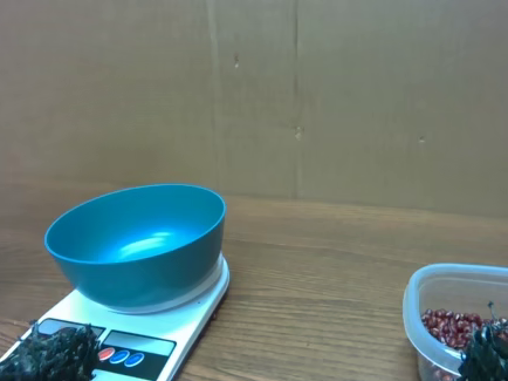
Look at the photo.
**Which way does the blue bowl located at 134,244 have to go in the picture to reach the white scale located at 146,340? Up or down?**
down

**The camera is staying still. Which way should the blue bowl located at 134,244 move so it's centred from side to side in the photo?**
right

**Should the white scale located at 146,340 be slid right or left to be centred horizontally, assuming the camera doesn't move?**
right

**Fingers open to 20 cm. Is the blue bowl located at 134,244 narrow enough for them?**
yes

